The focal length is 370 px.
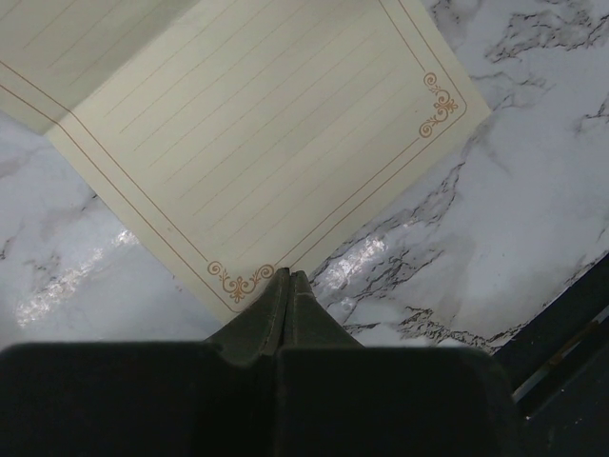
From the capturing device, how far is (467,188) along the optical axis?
17.0cm

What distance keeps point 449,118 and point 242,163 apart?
9.6 centimetres

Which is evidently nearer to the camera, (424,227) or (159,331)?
(159,331)

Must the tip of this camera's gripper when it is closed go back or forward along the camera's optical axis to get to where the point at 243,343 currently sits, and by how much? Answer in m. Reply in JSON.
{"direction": "back", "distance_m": 0.071}

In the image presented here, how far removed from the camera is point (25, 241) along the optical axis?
0.135 metres

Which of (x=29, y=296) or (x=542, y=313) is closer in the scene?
(x=29, y=296)

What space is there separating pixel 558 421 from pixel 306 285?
155mm

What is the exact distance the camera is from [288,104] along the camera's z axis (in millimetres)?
154

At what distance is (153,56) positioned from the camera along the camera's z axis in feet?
0.471

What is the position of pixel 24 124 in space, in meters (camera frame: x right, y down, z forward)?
(-0.104, -0.040, 0.135)

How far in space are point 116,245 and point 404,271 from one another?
0.119 meters

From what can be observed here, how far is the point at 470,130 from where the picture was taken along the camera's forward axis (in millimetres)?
170

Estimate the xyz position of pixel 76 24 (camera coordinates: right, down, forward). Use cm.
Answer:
(-8.7, -7.8, 13.8)

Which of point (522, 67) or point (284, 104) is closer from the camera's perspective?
point (284, 104)

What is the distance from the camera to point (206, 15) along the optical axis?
0.147 metres

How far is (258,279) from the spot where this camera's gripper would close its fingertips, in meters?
0.014

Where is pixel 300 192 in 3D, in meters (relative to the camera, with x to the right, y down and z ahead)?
(-0.003, -0.017, 0.155)

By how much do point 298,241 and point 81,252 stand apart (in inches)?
3.26

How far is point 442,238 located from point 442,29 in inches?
3.73

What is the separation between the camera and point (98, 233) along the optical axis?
0.140 meters

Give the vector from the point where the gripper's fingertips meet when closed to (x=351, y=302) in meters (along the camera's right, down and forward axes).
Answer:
(0.025, 0.011, 0.010)

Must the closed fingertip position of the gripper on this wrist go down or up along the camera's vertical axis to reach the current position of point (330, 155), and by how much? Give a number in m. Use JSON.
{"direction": "up", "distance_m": 0.051}

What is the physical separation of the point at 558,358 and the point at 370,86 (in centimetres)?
16.0

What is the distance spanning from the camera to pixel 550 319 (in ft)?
0.590

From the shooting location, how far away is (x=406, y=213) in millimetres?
164
